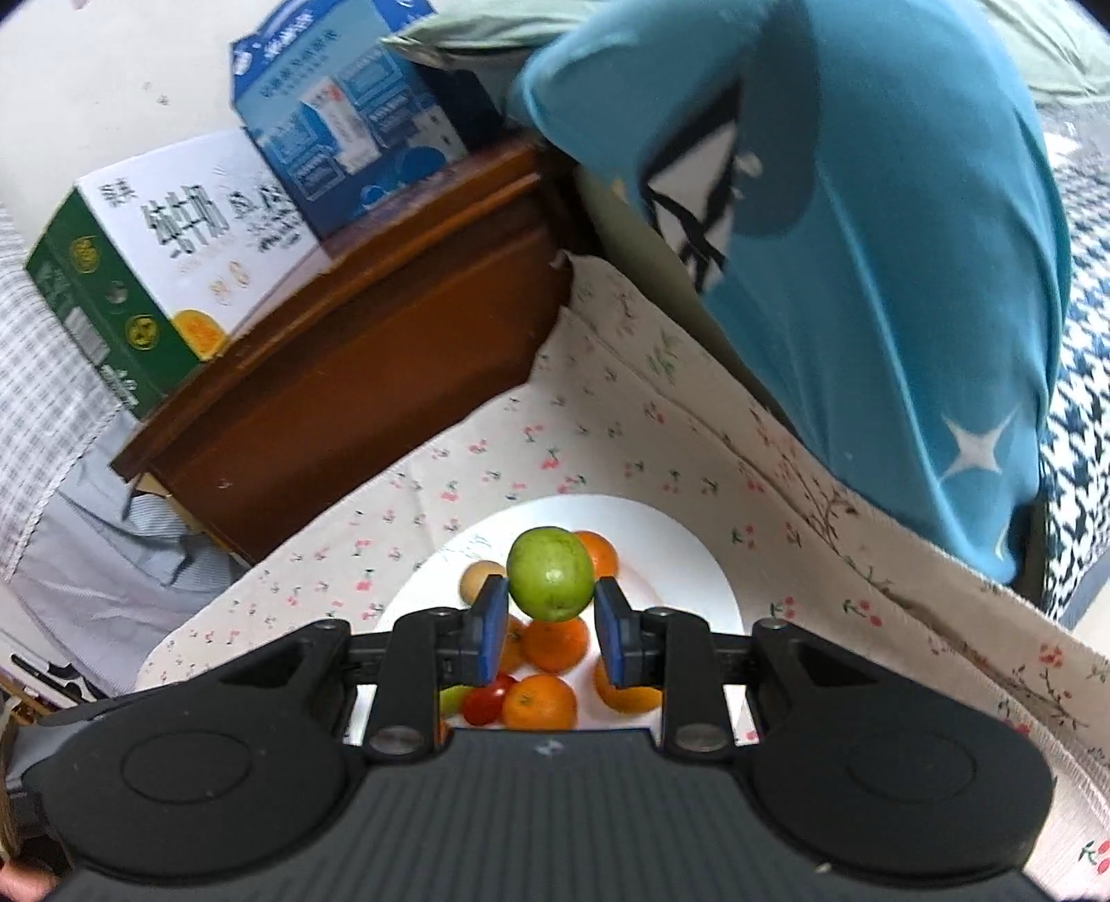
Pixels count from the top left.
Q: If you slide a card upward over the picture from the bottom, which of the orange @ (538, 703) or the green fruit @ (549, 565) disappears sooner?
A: the orange
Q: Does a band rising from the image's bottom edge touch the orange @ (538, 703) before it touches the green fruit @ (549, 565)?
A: yes
